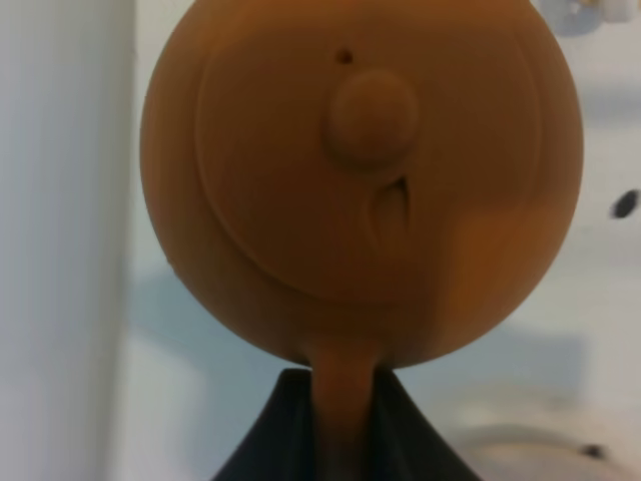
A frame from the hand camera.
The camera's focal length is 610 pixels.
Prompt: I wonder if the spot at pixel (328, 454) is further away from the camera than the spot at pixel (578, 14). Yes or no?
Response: No

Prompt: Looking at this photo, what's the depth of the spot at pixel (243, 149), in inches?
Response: Somewhere near 4 in.

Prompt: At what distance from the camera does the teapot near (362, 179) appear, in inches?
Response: The depth is 4 in.

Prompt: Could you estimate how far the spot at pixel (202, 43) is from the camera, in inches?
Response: 4 in.

